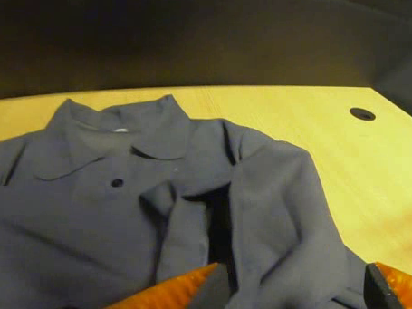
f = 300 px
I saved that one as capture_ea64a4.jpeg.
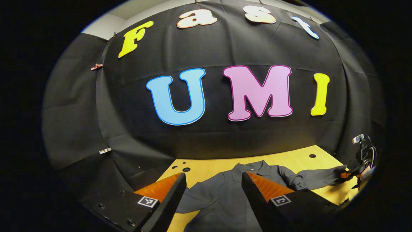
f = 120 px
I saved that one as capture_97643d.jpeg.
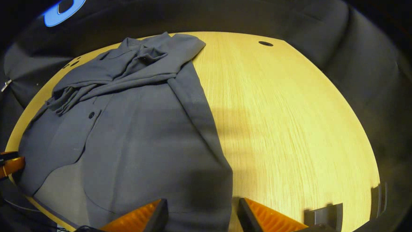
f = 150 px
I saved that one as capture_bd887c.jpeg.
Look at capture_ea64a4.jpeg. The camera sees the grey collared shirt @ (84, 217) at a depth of 27.4 centimetres.
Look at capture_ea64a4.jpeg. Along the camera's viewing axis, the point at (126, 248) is 25.7 centimetres out.
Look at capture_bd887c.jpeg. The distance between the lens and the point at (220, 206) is 11.8 centimetres.
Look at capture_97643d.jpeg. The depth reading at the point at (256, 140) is 60.0 centimetres.
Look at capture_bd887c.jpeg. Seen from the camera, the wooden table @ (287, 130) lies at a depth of 18.8 centimetres.
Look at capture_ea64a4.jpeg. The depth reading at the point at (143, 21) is 38.4 centimetres.
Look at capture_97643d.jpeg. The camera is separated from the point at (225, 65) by 51.0 centimetres.
